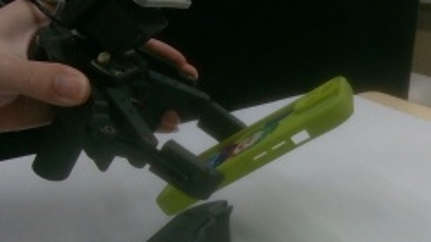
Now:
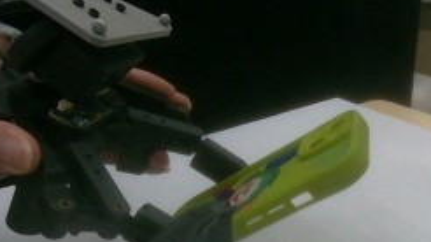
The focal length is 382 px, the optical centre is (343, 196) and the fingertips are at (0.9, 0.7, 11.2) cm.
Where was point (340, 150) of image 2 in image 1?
[330, 100]
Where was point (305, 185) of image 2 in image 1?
[303, 124]
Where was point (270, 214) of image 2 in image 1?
[274, 149]
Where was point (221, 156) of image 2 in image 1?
[225, 118]
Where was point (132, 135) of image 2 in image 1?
[150, 94]
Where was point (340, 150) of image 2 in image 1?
[330, 100]
